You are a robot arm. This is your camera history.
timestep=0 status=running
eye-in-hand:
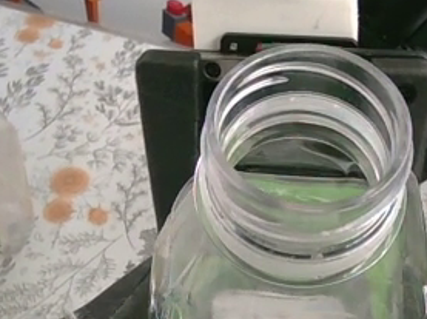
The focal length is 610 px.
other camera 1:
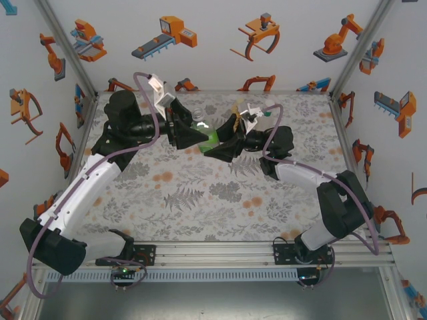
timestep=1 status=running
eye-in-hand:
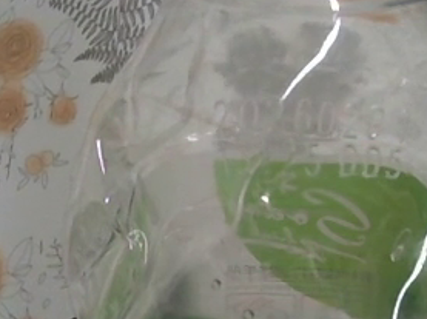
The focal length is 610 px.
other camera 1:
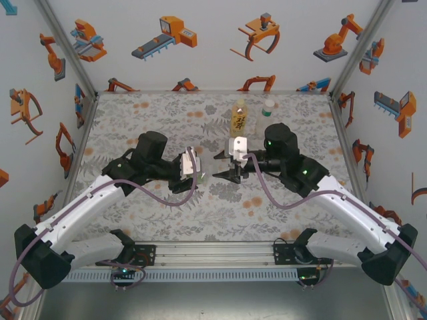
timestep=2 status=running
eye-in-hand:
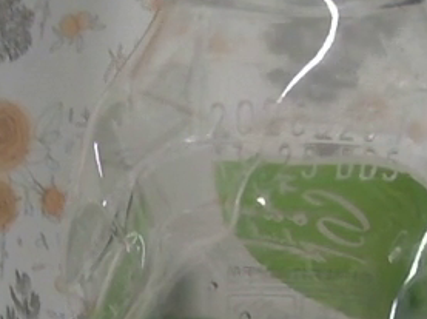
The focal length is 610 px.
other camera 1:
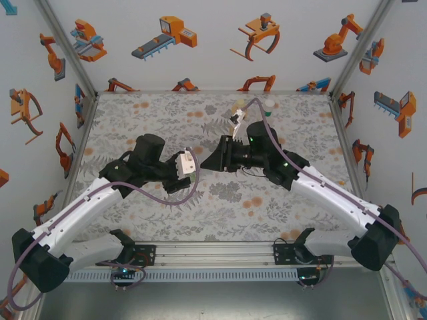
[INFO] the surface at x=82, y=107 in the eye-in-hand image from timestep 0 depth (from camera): 731 millimeters
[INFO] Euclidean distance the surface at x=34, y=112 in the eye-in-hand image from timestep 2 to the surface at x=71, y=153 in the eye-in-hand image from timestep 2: 35 millimeters
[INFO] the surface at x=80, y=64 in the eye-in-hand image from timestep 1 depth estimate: 399 millimeters
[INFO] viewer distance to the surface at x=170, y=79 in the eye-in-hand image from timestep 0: 203 millimeters
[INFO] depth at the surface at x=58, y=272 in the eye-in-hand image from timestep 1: 376 millimeters
